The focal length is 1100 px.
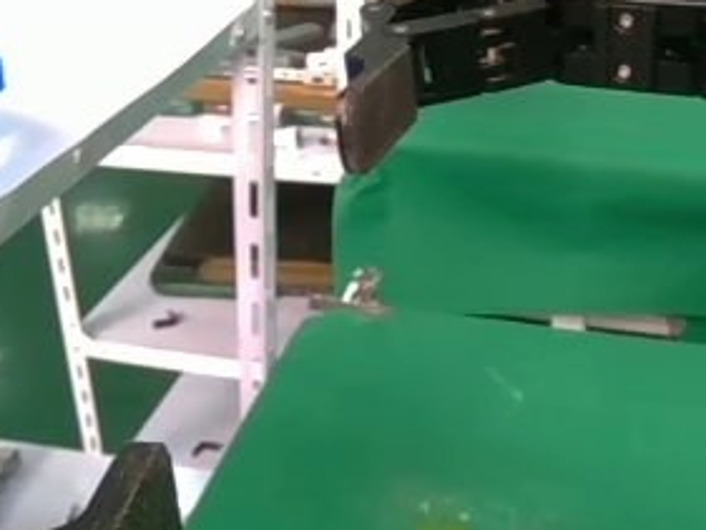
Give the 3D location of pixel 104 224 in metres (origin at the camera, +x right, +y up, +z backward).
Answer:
(-0.622, 0.092, -2.858)

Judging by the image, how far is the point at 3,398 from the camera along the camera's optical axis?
2.176 meters

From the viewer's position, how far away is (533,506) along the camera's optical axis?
0.691 m

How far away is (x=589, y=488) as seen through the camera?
0.709m

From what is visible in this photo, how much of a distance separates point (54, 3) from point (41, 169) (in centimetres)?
23.4

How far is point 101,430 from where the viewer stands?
6.655 feet

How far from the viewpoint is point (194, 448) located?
1911 millimetres

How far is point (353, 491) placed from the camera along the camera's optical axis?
705mm

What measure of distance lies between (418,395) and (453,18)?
1.685 feet

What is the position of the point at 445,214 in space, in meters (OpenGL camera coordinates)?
(0.115, 0.058, -1.345)

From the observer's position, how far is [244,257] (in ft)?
2.742

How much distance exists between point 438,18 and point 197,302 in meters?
1.598

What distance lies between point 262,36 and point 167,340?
1.116m

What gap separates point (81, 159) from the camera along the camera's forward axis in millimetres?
518

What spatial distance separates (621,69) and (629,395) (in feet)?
1.711

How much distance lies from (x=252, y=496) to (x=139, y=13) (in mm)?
303

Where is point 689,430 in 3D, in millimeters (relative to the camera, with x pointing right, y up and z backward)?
(244, -120, -768)

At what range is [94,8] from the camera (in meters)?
0.683
